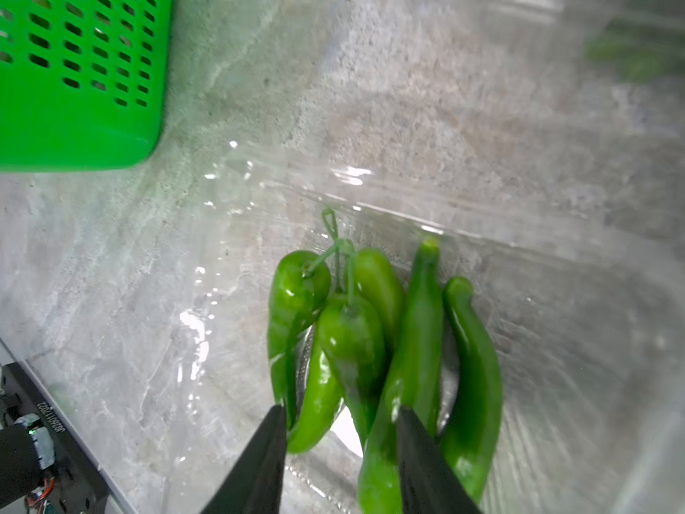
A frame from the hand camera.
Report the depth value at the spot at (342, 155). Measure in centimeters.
14.2 centimeters.
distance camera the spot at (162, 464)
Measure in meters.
0.220 meters.
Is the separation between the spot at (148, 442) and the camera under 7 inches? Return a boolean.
False
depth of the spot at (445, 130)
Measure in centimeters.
12.1 centimeters.
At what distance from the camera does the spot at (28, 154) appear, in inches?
5.3 inches.
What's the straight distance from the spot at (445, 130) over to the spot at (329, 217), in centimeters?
6.5 centimeters.
